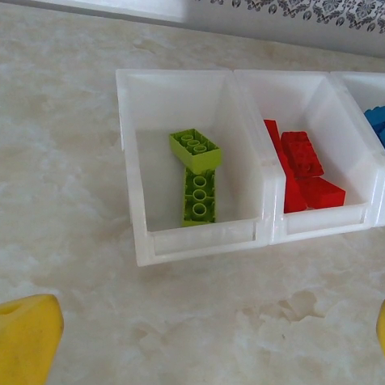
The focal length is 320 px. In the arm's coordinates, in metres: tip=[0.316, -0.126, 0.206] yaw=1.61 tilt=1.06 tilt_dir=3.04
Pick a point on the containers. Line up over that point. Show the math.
Containers: pixel (198, 241)
Going straight down, the gripper lands at: (160, 371)
Error right in the picture ≈ 0.020 m
Error up in the picture ≈ 0.096 m
Picture right, in the arm's axes = (cos(yaw), sin(yaw)) = (cos(1.61), sin(1.61)) = (-0.039, 0.999)
Picture up, in the arm's axes = (-sin(yaw), cos(yaw)) = (-0.999, -0.039)
Move = error right × picture right + error up × picture up = 0.020 × (-0.039, 0.999) + 0.096 × (-0.999, -0.039) = (-0.097, 0.016) m
Target = tip + move = (0.316, -0.126) + (-0.097, 0.016) = (0.219, -0.110) m
Length of the move = √((-0.097)² + 0.016²) = 0.098 m
Already lined up (within 0.02 m)? 0.098 ≥ 0.02, so no
